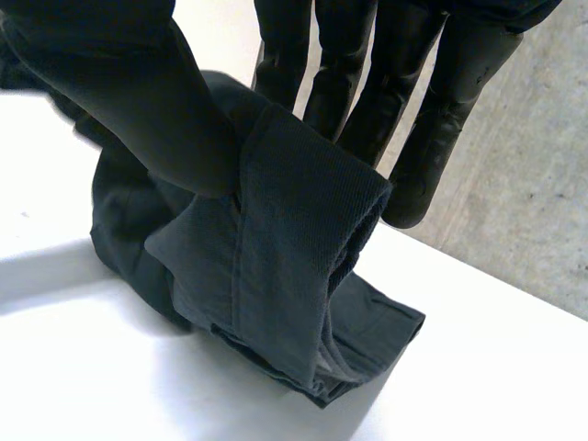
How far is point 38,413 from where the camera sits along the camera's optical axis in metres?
0.256

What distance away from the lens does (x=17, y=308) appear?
325 millimetres

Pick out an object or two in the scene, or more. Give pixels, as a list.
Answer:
- folded hem (277,249)

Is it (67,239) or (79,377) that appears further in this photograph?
(67,239)

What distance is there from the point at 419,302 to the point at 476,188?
0.278m

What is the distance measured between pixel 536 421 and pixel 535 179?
39.9 cm

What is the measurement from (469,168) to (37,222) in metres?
0.667

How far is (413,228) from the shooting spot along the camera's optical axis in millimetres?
743

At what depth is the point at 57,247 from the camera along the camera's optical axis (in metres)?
0.399

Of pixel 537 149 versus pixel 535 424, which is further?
pixel 537 149

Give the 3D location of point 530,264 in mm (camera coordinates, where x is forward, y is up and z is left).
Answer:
(606, -79, -405)

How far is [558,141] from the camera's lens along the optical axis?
1.851 feet

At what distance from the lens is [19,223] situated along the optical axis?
0.418 m

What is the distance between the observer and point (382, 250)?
634 millimetres

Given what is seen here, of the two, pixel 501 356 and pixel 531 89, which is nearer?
pixel 501 356

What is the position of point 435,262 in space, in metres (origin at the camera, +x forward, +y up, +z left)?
(0.641, -0.080, -0.257)

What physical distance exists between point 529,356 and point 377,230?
330 mm

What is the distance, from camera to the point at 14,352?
29.0cm
